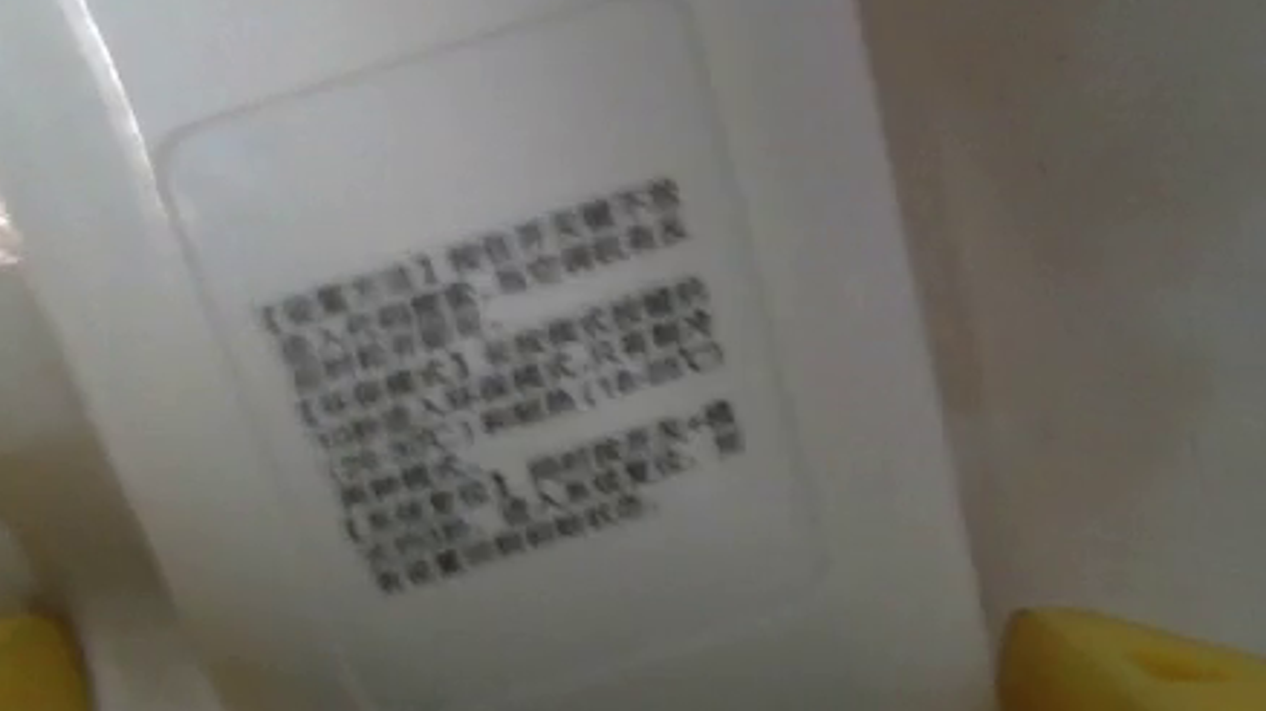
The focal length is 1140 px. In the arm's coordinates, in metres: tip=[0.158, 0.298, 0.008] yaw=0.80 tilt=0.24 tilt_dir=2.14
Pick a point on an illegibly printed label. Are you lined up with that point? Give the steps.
Illegibly printed label: pixel (501, 403)
Spot straight below the gripper: (534, 667)
Gap right in the picture ≈ -0.004 m
Gap up in the picture ≈ 0.030 m
Picture right, in the arm's axes = (cos(yaw), sin(yaw)) = (cos(0.80), sin(0.80)) = (0.697, 0.717)
Picture up, in the arm's axes = (-sin(yaw), cos(yaw)) = (-0.717, 0.697)
Move = gap right × picture right + gap up × picture up = -0.004 × (0.697, 0.717) + 0.030 × (-0.717, 0.697) = (-0.024, 0.018) m
New position = tip + move = (0.158, 0.298) + (-0.024, 0.018) = (0.134, 0.316) m
Distance to move = √((-0.024)² + 0.018²) = 0.030 m
Lined up (within 0.02 m)? 0.030 ≥ 0.02, so no
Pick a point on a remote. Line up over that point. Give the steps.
Remote: pixel (472, 111)
Spot straight below the gripper: (534, 667)
Gap right in the picture ≈ -0.006 m
Gap up in the picture ≈ 0.047 m
Picture right, in the arm's axes = (cos(yaw), sin(yaw)) = (cos(0.80), sin(0.80)) = (0.697, 0.717)
Picture up, in the arm's axes = (-sin(yaw), cos(yaw)) = (-0.717, 0.697)
Move = gap right × picture right + gap up × picture up = -0.006 × (0.697, 0.717) + 0.047 × (-0.717, 0.697) = (-0.038, 0.028) m
New position = tip + move = (0.158, 0.298) + (-0.038, 0.028) = (0.120, 0.326) m
Distance to move = √((-0.038)² + 0.028²) = 0.047 m
Lined up to begin with (within 0.02 m)? 0.047 ≥ 0.02, so no
